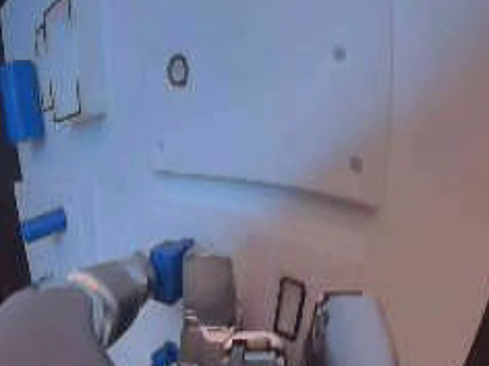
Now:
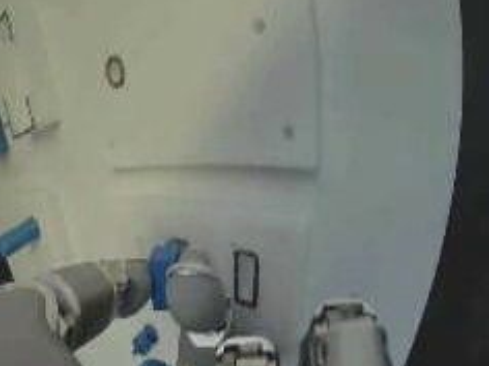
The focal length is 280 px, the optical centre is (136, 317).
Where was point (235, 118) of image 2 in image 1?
[302, 141]
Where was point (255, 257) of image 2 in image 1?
[302, 287]
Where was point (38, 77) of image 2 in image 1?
[91, 63]
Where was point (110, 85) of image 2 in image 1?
[171, 83]
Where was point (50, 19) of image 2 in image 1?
[113, 7]
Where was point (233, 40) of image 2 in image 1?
[310, 62]
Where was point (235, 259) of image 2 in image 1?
[280, 285]
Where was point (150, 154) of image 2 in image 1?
[204, 161]
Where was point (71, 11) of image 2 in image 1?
[138, 2]
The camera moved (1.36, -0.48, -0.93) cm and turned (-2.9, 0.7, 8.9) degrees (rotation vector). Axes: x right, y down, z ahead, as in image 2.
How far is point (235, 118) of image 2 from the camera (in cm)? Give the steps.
Match in image 1: (302, 141)
Lens distortion: too large to triangulate
Depth by eye ≈ 9.1 cm
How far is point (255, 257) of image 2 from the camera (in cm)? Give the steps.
Match in image 1: (302, 287)
Lens distortion: too large to triangulate
Depth by eye ≈ 11.5 cm
